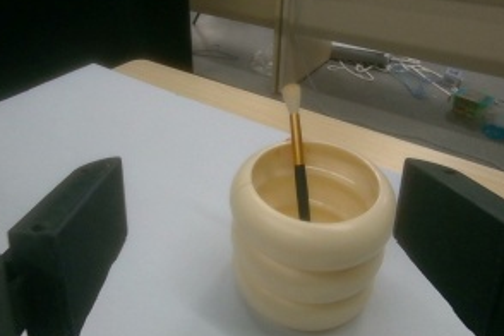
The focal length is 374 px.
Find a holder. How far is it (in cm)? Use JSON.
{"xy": [311, 233], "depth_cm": 20.0}
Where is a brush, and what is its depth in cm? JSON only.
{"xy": [297, 160], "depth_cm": 26.0}
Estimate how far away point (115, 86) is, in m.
0.551
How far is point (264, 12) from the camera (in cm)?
166.5
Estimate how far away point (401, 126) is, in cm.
167.4
